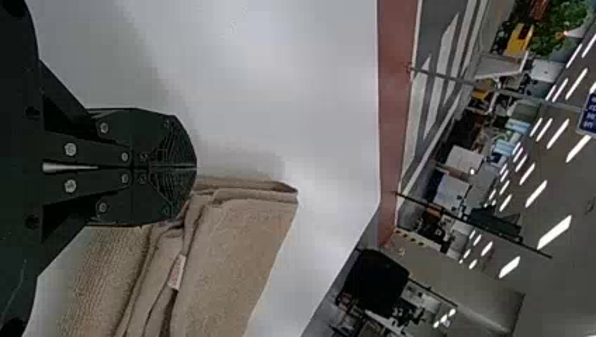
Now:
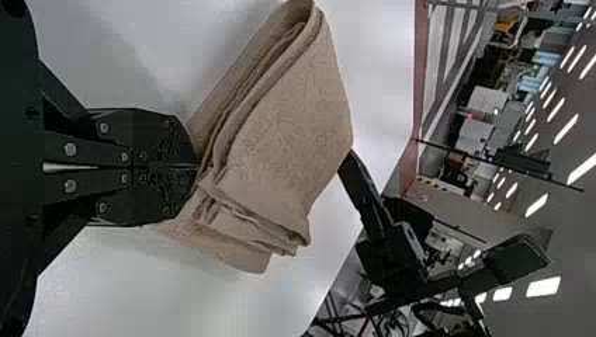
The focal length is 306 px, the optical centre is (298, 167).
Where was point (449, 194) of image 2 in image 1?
[425, 249]
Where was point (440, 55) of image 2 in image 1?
[421, 114]
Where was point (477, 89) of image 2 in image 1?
[454, 148]
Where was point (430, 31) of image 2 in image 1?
[412, 93]
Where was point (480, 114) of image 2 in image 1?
[457, 172]
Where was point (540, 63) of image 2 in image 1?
[513, 130]
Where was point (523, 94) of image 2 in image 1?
[498, 156]
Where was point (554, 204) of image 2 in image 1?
[526, 267]
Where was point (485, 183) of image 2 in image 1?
[462, 238]
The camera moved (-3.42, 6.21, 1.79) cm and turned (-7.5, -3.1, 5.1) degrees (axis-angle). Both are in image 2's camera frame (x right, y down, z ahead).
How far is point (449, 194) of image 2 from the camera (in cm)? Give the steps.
Same point in image 1: (425, 249)
Lens distortion: small
Corrected for the turn = (425, 249) rotated by (7.5, 3.1, -5.1) degrees = (447, 197)
Parallax in y = 197 - 194 = 3 px, too small to triangulate
Depth: about 653.5 cm
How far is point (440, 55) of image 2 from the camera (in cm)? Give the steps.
Same point in image 1: (421, 114)
Lens distortion: small
Corrected for the turn = (421, 114) rotated by (7.5, 3.1, -5.1) degrees = (438, 57)
Parallax in x = 438 - 440 = -2 px, too small to triangulate
Depth: about 437.0 cm
